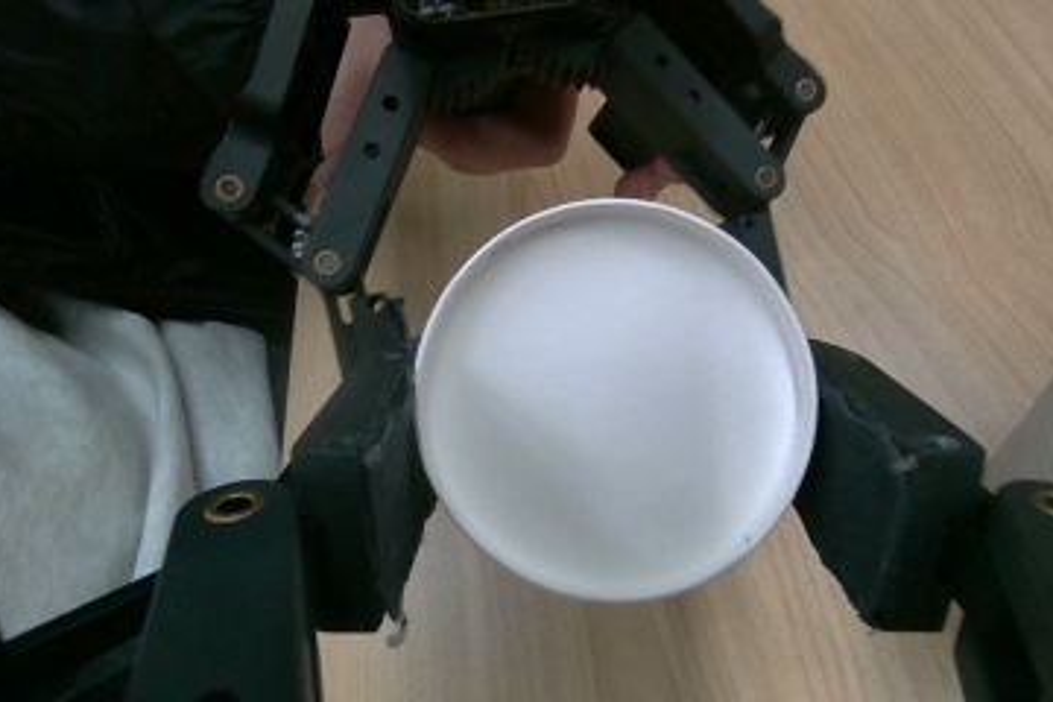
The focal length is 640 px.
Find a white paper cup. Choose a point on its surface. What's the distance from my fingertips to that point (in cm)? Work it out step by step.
Where the fingertips would meet: pixel (604, 387), depth: about 11.2 cm
White paper cup: pixel (618, 396), depth: about 8.3 cm
Ahead = object depth - fingertip depth = 8.3 - 11.2 = -2.9 cm
Right of the fingertips: about 0.0 cm
Down from the fingertips: about -0.1 cm
Distance = sqrt(ahead^2 + right^2 + down^2) = sqrt((-2.9)^2 + 0.0^2 + (-0.1)^2) = 2.9 cm
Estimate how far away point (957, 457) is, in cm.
6.8
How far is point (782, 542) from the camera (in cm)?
19.1
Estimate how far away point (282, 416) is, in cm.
33.2
